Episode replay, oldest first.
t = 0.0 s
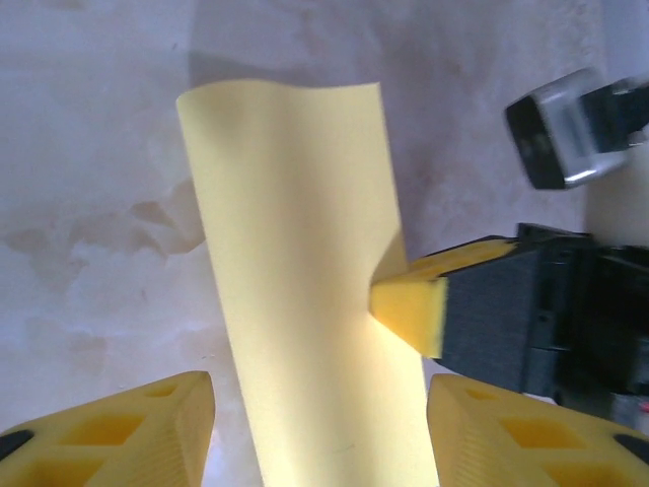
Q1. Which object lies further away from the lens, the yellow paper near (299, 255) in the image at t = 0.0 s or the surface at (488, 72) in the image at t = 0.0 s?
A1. The surface at (488, 72) in the image at t = 0.0 s, it's more distant.

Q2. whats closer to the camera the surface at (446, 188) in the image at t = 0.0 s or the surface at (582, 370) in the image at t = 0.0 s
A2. Pretty sure it's the surface at (582, 370) in the image at t = 0.0 s.

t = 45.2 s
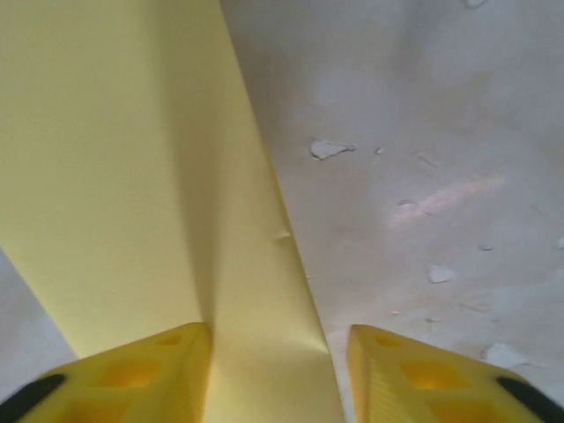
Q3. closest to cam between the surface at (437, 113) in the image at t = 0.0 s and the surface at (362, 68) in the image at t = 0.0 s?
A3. The surface at (362, 68) in the image at t = 0.0 s is in front.

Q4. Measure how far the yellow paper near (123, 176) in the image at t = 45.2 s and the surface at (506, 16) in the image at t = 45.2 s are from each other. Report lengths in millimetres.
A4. Around 106 mm.

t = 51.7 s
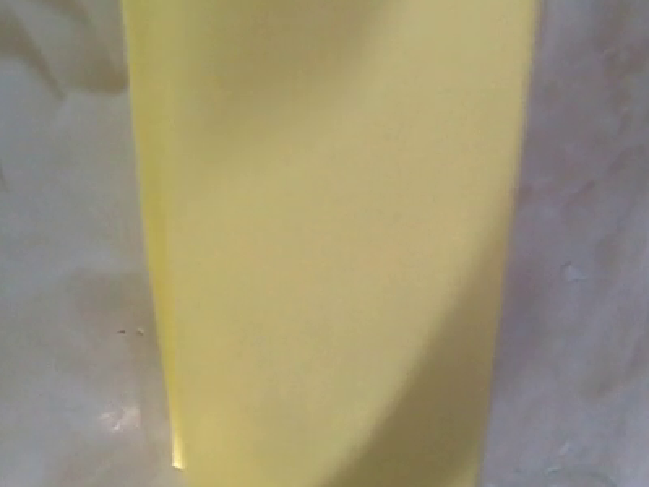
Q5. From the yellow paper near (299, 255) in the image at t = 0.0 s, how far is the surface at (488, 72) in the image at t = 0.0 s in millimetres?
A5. Best guess: 240 mm.

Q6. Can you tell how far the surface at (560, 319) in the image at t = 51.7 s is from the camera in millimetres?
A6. It's about 213 mm away.

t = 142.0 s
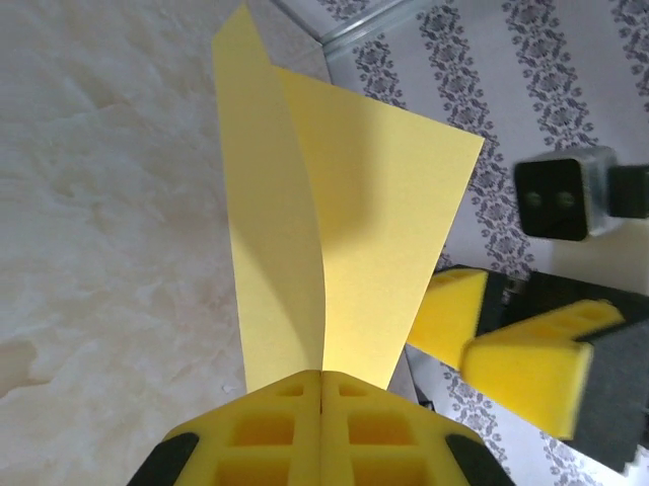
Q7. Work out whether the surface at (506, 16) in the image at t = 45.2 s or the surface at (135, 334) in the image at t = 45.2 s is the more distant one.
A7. The surface at (135, 334) in the image at t = 45.2 s.

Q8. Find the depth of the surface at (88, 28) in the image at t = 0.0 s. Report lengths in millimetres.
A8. I'd say 129 mm.

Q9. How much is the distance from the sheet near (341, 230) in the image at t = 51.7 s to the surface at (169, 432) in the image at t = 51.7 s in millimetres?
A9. Roughly 55 mm.

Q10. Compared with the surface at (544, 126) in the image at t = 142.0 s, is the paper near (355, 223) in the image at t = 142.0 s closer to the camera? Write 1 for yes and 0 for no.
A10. 1

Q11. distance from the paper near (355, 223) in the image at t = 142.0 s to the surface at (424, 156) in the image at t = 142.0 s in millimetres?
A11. Approximately 27 mm.

